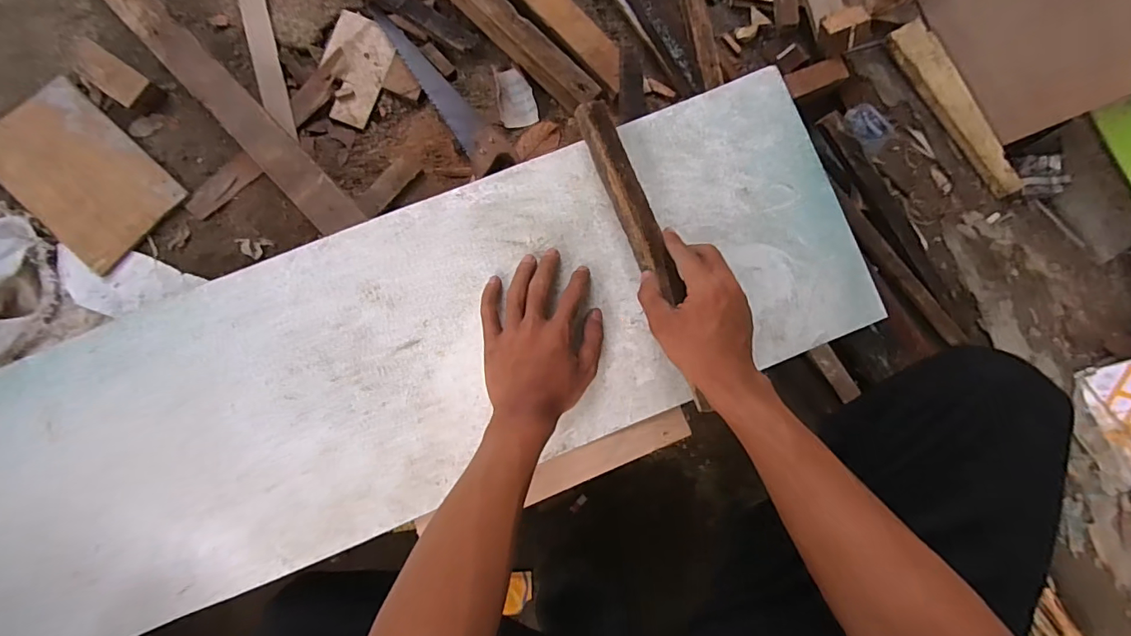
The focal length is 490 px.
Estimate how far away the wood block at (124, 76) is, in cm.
74.1
